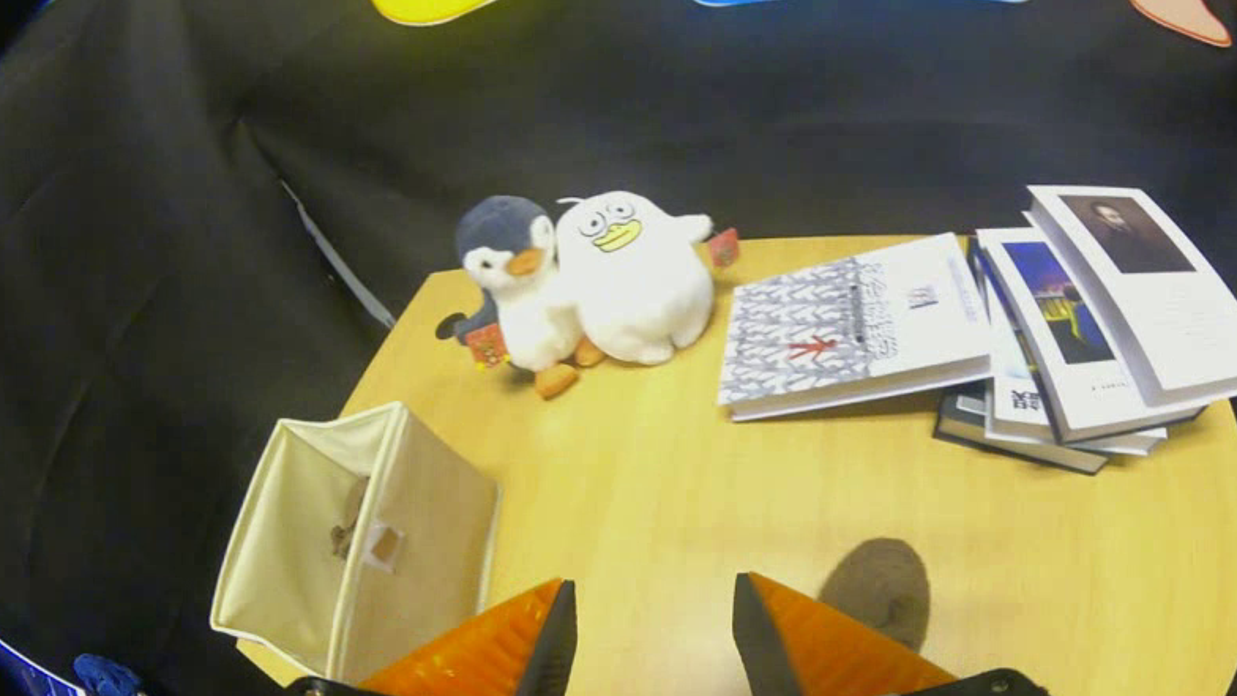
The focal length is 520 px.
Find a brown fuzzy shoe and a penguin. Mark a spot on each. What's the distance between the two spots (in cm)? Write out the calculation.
Brown fuzzy shoe: at (878, 586), depth ≈ 28.9 cm
Penguin: at (639, 281), depth ≈ 49.3 cm
Offset in the image plane ≈ 30.7 cm
Depth offset = 49.3 − 28.9 = 20.4 cm
Distance = √(offset in the image plane² + depth offset²) = √(30.7² + 20.4²) = 36.9 cm
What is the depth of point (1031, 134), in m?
0.379
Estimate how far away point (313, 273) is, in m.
0.940
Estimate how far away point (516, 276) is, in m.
0.487
